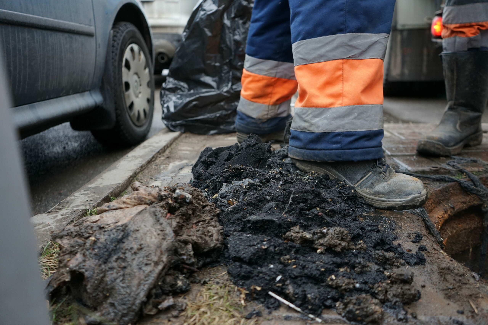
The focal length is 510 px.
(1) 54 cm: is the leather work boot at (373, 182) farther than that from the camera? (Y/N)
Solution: Y
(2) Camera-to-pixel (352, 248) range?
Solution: 86.8 cm
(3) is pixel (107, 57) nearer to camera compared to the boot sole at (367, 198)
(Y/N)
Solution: N
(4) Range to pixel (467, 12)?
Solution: 133.8 cm
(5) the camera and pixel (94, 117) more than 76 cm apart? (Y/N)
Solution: Y
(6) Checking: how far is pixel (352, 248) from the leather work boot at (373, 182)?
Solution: 22.4 cm
